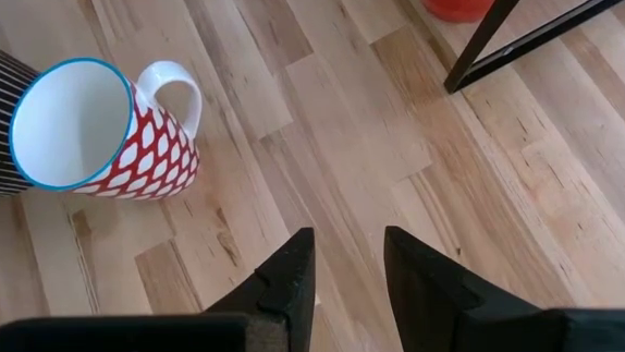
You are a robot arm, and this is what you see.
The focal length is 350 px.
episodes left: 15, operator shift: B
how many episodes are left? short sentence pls There are 15 episodes left.
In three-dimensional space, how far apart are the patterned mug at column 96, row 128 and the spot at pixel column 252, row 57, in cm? roughly 14.4 cm
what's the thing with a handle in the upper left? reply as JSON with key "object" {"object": "mug"}
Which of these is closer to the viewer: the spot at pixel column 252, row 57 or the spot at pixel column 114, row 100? the spot at pixel column 114, row 100
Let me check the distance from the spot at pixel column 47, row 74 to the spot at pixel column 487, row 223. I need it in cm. roughly 31.8 cm
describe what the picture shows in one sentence An open black gripper over a wood-look surface, with a red and white mug with a blue rim next to a black striped object on the left, and a black frame and part of a red object at the top right.
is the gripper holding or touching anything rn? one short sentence No, the gripper is open with nothing between its fingers.
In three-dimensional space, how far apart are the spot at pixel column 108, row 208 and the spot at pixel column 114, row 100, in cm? roughly 13.0 cm
